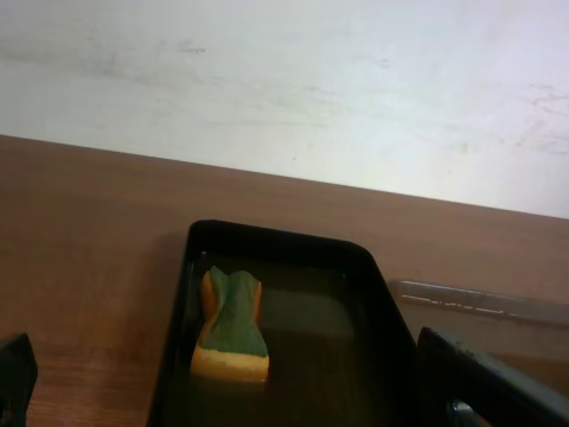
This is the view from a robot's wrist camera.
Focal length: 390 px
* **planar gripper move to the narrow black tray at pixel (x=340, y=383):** right 0.087 m, then down 0.174 m
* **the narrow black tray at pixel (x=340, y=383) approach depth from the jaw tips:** 0.137 m
